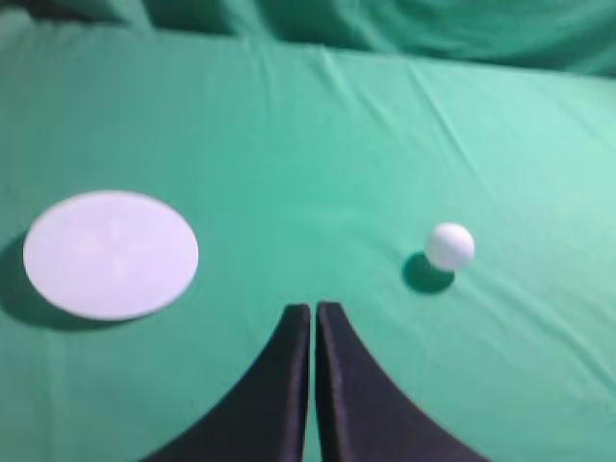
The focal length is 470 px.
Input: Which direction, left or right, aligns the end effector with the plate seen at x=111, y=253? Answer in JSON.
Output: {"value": "left"}
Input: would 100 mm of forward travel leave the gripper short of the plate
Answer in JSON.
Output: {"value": true}
